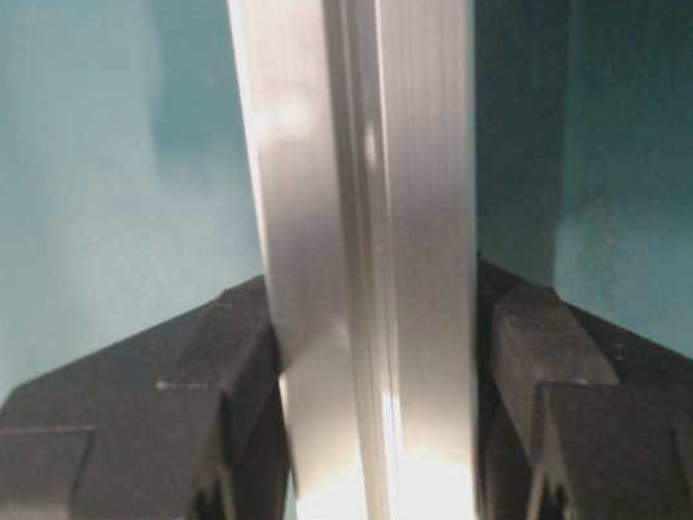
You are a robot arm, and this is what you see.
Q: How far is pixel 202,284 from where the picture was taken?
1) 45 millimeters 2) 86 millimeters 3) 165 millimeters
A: 3
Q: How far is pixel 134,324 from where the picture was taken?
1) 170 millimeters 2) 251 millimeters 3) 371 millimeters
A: 1
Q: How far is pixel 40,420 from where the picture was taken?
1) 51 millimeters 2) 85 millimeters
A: 2
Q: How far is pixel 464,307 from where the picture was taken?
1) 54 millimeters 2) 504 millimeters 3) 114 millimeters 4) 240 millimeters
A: 3
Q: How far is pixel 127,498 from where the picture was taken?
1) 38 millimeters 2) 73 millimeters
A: 2
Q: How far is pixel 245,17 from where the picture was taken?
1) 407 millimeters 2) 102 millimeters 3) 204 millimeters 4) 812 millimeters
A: 2
